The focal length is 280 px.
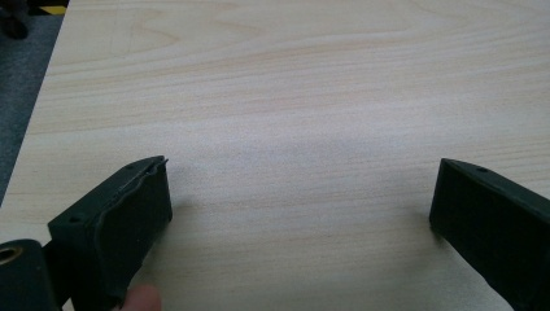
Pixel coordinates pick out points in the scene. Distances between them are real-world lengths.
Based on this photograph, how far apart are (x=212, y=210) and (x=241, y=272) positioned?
0.02 m

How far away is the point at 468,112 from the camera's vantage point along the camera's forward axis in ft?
0.39

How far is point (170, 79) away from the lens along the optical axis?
0.13m

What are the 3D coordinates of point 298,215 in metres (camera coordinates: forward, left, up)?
(0.098, -0.009, -0.021)

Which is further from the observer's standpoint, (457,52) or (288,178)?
(457,52)

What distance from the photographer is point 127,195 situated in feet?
0.21

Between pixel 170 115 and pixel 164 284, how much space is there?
6.5cm

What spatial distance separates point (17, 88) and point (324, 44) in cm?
106.5

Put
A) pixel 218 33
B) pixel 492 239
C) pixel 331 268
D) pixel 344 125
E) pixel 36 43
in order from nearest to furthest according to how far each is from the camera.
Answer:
1. pixel 492 239
2. pixel 331 268
3. pixel 344 125
4. pixel 218 33
5. pixel 36 43

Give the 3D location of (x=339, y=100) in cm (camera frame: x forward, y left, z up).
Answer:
(12.1, -2.8, 2.3)

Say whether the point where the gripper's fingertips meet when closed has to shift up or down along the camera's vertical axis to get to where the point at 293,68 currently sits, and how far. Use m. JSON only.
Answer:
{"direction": "up", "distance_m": 0.047}

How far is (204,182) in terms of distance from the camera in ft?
0.34

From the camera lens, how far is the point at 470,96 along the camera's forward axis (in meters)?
0.12

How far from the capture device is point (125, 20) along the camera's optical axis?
0.470ft

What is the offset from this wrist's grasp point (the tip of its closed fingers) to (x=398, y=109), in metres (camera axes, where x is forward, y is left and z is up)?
(0.006, -0.042, 0.026)

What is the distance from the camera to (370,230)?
0.315ft

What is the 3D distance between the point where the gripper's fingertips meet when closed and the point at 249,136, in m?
0.03

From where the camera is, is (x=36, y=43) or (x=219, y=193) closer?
(x=219, y=193)

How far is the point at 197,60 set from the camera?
0.13 metres

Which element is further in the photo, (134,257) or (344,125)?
(344,125)

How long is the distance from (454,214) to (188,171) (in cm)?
8.8

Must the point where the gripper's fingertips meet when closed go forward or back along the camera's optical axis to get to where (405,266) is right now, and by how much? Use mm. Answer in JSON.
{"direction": "back", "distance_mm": 22}

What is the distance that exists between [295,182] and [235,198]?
0.074ft

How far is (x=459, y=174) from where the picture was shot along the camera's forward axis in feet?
0.24

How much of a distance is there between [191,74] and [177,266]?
0.267 ft

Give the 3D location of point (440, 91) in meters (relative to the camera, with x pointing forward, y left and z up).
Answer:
(0.123, -0.073, 0.028)

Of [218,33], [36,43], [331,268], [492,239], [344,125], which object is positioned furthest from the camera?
[36,43]
